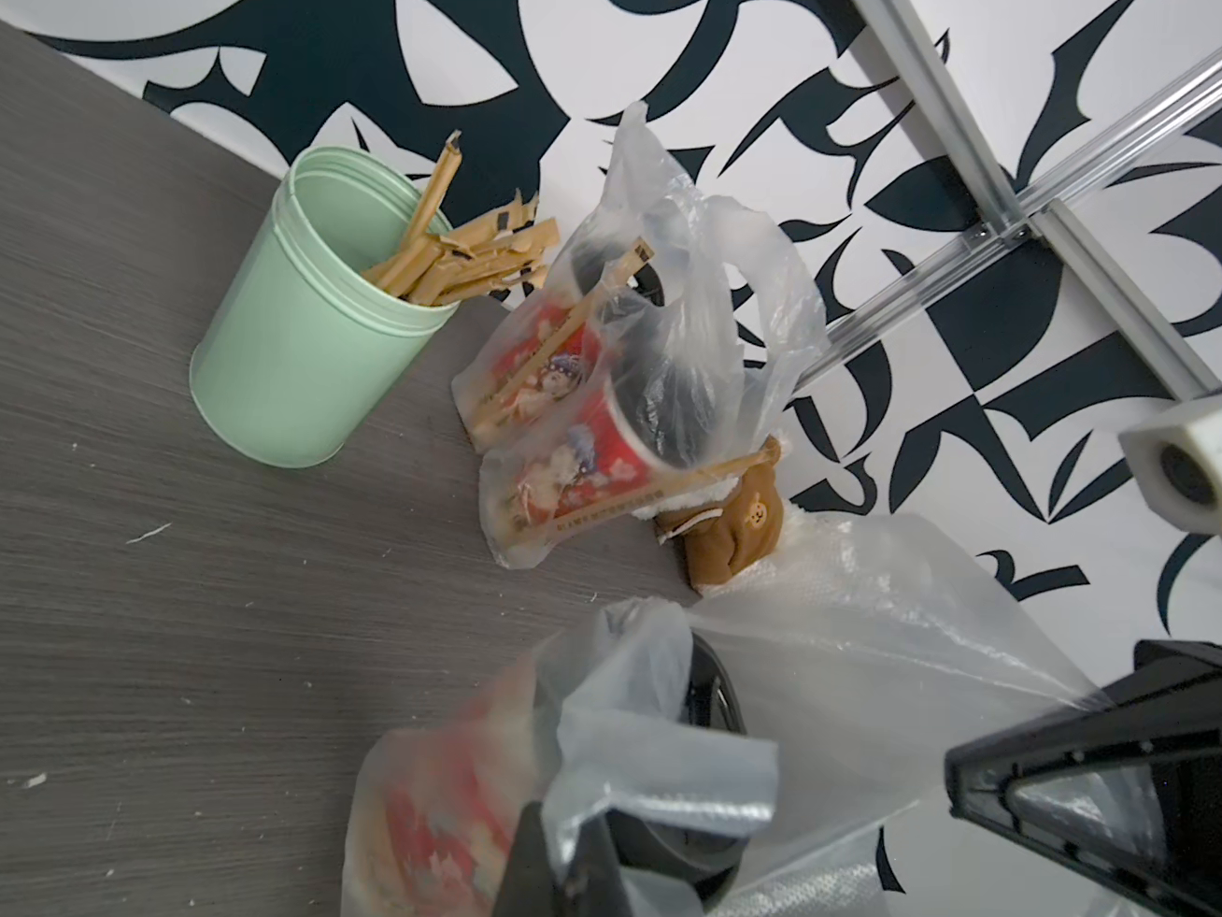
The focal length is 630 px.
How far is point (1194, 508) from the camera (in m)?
0.18
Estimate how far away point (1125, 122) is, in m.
0.65
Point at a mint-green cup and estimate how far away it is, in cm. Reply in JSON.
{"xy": [310, 343], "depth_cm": 32.5}
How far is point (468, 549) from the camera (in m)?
0.48
